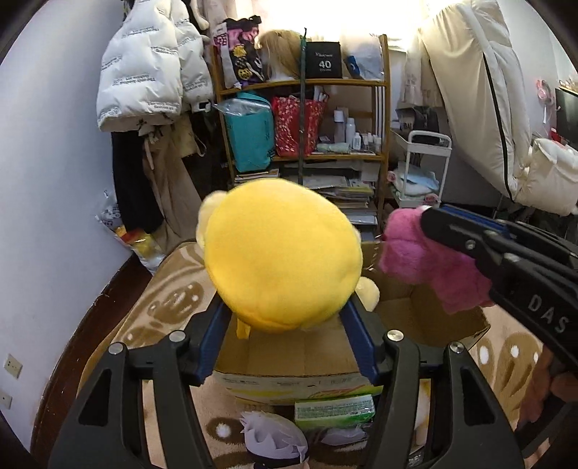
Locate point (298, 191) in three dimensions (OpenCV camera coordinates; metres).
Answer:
(0.006, -0.020, 0.103)

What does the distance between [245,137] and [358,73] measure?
53.3 centimetres

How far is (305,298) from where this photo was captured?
0.299ft

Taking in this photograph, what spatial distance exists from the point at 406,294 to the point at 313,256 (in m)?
0.270

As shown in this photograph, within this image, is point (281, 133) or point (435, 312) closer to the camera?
point (435, 312)

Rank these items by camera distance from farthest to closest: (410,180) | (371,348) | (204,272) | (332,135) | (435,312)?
(332,135)
(410,180)
(204,272)
(435,312)
(371,348)

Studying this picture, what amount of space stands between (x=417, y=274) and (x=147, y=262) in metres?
1.157

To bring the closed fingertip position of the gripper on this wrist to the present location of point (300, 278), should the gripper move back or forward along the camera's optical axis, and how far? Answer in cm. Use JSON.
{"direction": "back", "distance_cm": 3.9}

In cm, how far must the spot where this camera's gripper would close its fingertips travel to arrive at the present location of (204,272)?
31.2

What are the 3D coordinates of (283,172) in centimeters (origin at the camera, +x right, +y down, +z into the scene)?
(-1.1, -28.3, 97.7)

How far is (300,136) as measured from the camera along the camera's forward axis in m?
0.770

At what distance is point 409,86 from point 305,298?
1129 millimetres

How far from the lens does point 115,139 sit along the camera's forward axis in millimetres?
624

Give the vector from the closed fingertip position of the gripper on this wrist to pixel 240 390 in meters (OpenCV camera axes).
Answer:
(-0.039, 0.099, 0.024)

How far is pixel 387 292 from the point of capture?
0.284 metres

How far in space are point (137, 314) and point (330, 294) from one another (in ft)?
1.295

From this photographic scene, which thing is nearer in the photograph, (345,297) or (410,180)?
(345,297)

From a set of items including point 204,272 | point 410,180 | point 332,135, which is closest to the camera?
point 204,272

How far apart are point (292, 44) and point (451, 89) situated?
0.678 metres

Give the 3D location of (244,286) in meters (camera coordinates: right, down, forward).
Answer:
(-0.018, 0.023, 0.096)

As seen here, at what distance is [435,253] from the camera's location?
0.107 m

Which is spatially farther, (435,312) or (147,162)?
(147,162)

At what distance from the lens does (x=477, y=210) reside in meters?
1.096

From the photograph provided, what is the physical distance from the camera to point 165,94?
0.492 metres

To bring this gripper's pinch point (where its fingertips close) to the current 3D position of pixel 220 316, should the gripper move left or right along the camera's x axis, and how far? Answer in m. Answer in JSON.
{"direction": "left", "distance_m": 0.029}

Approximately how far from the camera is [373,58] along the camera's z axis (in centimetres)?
61.4

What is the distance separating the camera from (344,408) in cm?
15.4
